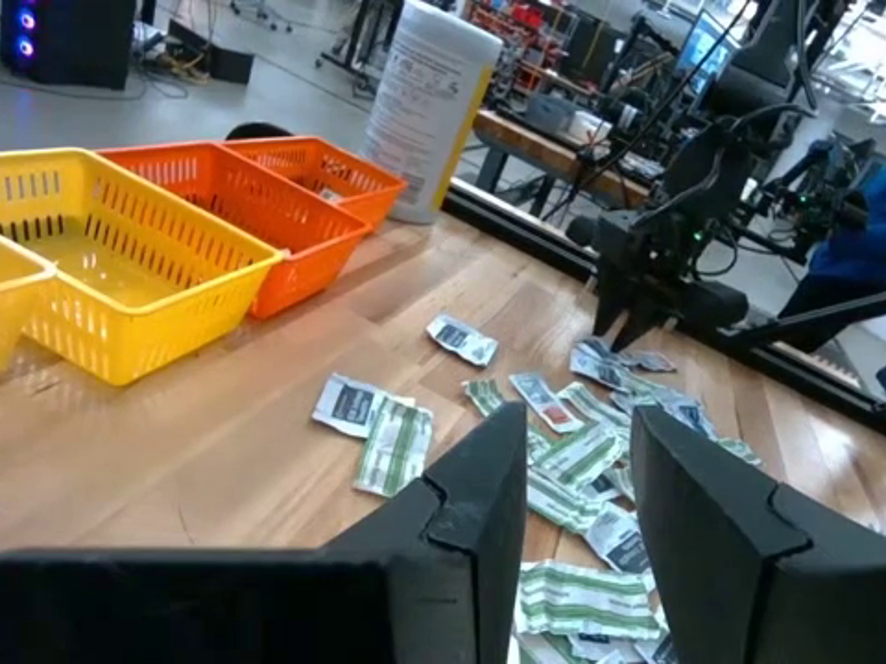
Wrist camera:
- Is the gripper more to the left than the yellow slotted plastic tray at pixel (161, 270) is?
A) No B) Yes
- A
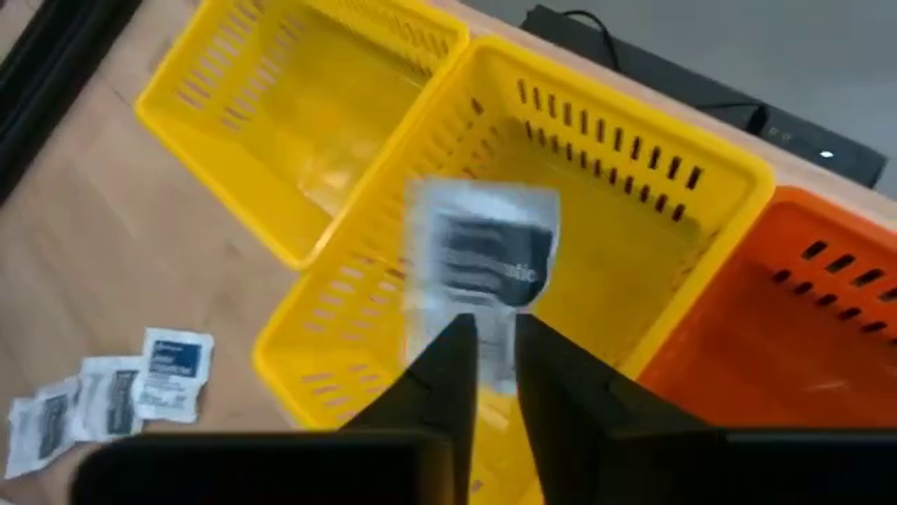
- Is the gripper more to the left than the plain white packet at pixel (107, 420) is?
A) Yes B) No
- B
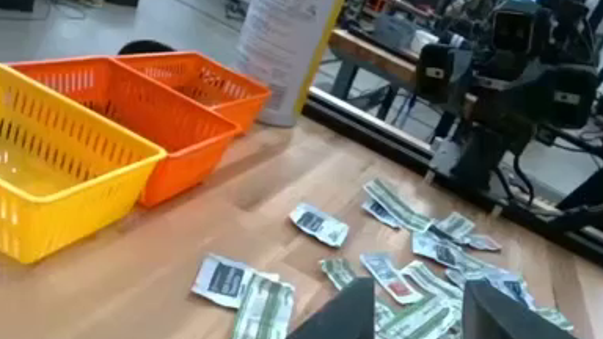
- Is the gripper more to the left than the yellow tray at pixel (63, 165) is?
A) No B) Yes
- A
